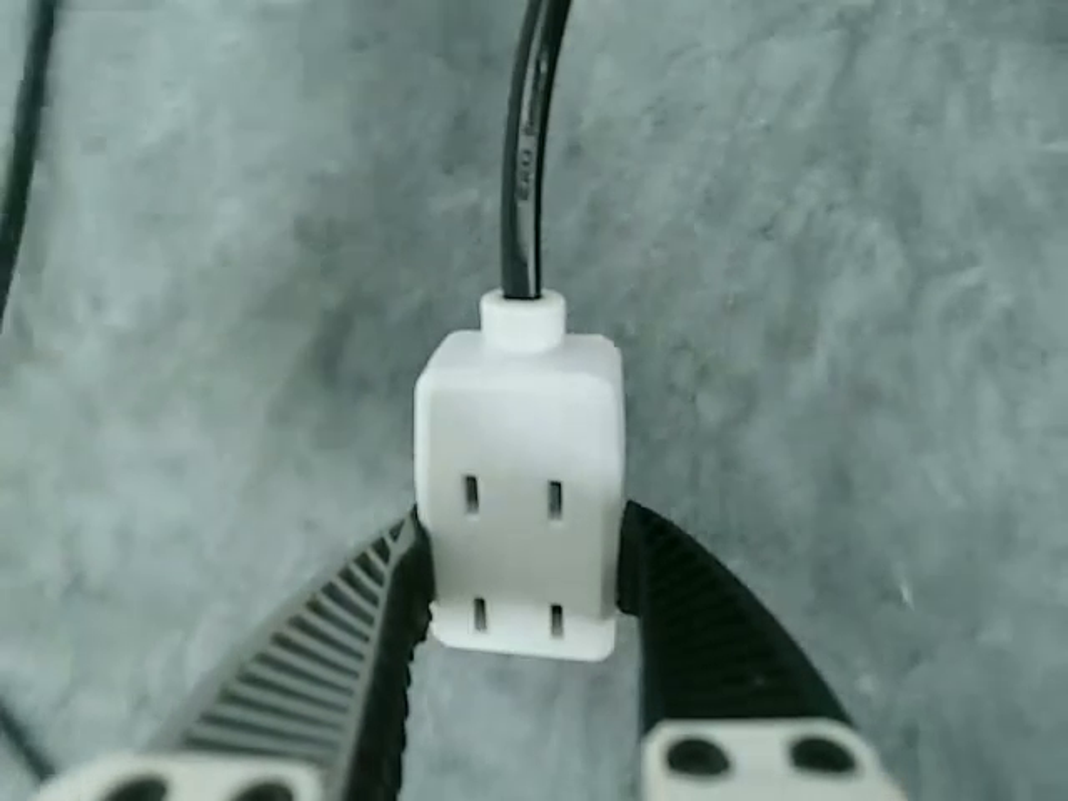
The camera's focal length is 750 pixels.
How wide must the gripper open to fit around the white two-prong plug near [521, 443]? 3.1 centimeters.
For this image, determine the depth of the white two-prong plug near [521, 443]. 10.9 centimeters.
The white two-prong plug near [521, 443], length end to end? 5.6 centimeters.
